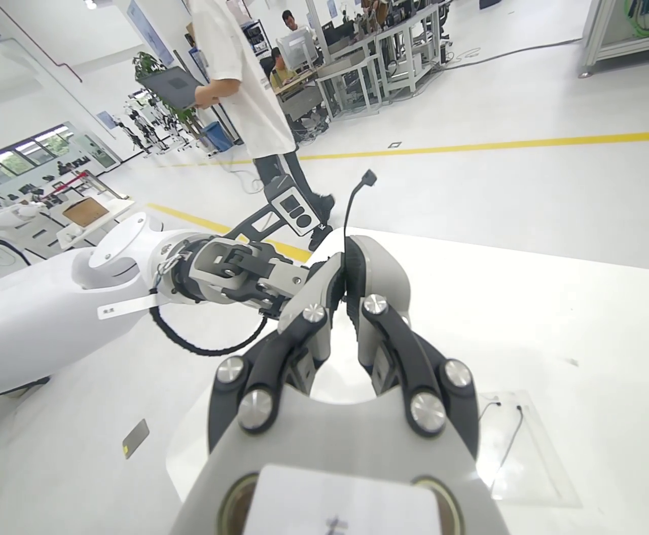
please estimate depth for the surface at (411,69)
3.12 m

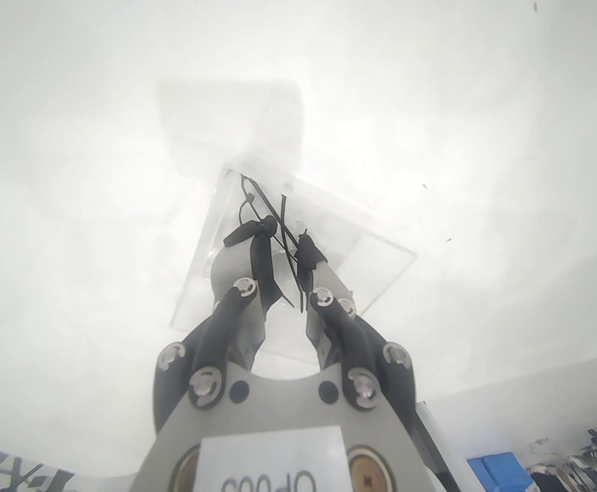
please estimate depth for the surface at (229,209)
0.13 m

